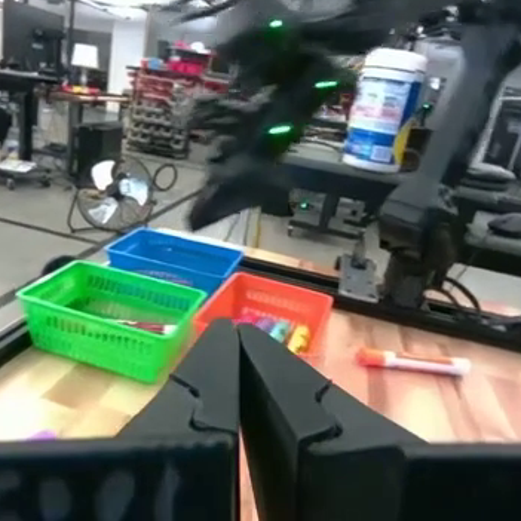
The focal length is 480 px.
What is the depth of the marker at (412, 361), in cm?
51.8
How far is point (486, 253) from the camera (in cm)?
88.3
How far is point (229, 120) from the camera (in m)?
0.447
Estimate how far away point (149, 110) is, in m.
4.835
